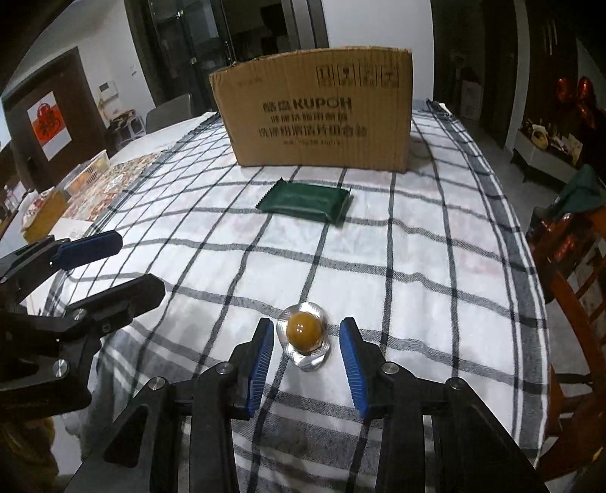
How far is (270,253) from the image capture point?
0.668ft

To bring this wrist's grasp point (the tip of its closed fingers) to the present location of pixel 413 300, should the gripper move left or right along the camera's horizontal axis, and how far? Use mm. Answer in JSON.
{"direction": "right", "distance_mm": 76}

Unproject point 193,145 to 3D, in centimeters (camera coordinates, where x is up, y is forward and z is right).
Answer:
(27.0, 45.4, -26.4)

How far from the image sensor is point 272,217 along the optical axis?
23.4cm

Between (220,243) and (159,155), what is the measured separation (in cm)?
48.3

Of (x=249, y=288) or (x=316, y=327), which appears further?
(x=249, y=288)

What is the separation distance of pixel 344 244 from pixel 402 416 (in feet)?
0.515

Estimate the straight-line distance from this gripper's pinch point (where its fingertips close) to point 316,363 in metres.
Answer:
0.029

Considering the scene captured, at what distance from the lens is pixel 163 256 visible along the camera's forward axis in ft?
0.745

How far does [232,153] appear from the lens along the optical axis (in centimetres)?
36.2

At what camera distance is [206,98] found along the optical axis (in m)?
1.427

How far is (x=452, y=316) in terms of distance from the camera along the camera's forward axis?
14.1 cm

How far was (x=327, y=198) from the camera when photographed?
223mm

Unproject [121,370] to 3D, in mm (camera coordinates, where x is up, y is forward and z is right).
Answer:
(-100, 146, -170)

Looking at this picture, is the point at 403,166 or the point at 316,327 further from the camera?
the point at 403,166

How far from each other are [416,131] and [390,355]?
0.376m

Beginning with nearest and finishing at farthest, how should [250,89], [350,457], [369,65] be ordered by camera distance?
[350,457]
[369,65]
[250,89]

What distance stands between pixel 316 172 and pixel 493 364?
0.890ft

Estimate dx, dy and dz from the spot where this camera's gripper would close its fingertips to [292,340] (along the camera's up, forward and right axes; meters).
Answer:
(-0.013, 0.013, -0.010)

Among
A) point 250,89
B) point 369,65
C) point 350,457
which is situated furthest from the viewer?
point 250,89

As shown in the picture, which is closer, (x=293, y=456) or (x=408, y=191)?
(x=293, y=456)

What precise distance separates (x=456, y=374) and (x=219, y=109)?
361 millimetres

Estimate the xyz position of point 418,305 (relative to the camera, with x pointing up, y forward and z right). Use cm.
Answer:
(-3.2, 15.3, 8.0)

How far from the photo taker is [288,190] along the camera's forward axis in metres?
0.243

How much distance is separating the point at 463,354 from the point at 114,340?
305 millimetres

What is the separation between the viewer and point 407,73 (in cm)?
15.3

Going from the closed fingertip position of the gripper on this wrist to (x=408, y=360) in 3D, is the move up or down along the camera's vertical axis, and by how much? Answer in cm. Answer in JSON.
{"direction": "down", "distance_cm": 2.7}
